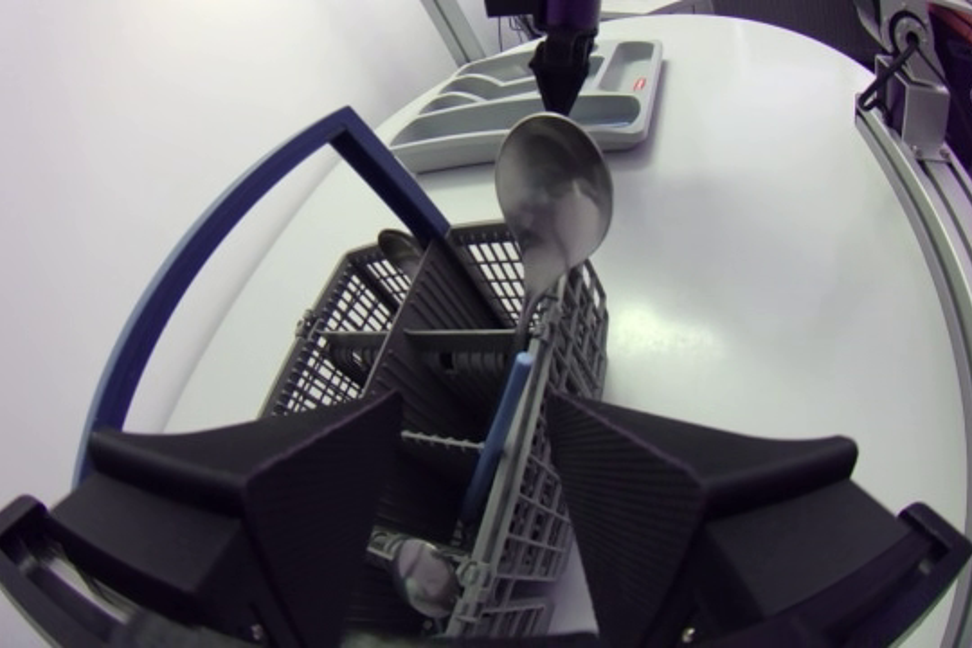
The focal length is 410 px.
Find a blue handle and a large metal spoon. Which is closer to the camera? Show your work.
Blue handle: pixel (339, 132), depth ≈ 15.5 cm
Large metal spoon: pixel (551, 171), depth ≈ 11.8 cm
Comparison: 11.8 < 15.5
Closer to the camera: large metal spoon
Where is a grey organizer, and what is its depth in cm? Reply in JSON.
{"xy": [620, 81], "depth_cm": 47.9}
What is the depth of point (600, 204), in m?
0.12
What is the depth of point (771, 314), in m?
0.22
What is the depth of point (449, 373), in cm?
20.3
